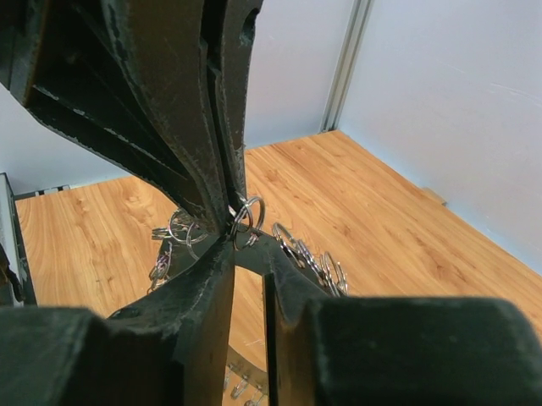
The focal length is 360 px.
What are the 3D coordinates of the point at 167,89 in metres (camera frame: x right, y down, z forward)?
(-0.022, -0.024, 0.075)

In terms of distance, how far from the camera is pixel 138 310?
7.5cm

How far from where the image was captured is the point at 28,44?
7.3 cm

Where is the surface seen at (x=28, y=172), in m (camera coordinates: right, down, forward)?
(-0.428, -0.055, 0.626)

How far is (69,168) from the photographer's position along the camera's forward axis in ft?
2.176

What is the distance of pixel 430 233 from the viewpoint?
2.168 feet

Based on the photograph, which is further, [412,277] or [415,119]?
[415,119]

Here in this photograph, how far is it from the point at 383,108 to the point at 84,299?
27.46 inches

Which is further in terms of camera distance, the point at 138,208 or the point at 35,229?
the point at 138,208

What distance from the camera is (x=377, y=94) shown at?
0.822 metres

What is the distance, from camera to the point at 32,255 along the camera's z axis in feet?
1.616

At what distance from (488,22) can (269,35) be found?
382mm

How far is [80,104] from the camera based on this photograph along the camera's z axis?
9.8cm

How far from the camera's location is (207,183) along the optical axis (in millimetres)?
109

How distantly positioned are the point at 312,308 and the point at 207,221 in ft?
0.329

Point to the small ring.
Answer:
[247,212]

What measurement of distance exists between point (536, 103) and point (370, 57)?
0.350 m
